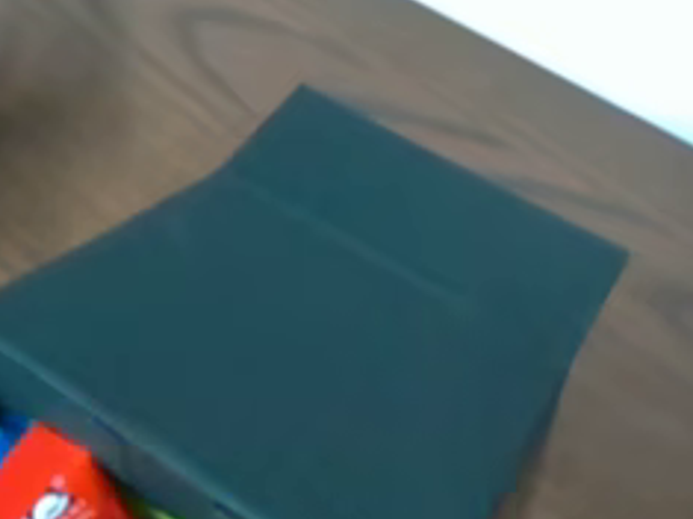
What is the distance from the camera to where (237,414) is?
14.22 inches

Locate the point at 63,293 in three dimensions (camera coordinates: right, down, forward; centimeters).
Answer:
(-11.5, 1.4, 38.3)

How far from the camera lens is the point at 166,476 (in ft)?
1.107

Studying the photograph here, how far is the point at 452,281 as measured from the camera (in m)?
0.471

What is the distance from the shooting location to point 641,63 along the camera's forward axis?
55.3 centimetres

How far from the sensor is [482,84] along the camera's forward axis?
554 millimetres

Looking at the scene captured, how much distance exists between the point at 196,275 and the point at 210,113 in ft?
0.437

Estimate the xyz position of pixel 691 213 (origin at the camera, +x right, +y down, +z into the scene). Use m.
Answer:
(0.182, -0.024, 0.512)

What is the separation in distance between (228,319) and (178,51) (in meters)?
0.209

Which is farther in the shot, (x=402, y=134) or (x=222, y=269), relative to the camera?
(x=402, y=134)

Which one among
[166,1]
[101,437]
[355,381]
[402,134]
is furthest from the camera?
[166,1]

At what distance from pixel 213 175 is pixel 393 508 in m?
0.219

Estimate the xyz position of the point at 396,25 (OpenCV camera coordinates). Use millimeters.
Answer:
(30, -141, 576)

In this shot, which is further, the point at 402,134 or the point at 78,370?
the point at 402,134

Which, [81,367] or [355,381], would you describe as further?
[355,381]

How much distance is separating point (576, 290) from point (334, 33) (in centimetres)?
21.2

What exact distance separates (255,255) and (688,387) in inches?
8.38

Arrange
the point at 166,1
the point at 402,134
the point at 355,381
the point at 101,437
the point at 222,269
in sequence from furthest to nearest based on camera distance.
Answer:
1. the point at 166,1
2. the point at 402,134
3. the point at 222,269
4. the point at 355,381
5. the point at 101,437

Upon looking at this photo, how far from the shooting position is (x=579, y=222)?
0.502 m

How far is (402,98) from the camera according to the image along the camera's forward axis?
54.2cm

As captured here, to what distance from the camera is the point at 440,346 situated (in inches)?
17.28

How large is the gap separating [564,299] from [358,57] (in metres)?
0.190

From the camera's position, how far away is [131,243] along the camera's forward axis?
1.395 ft
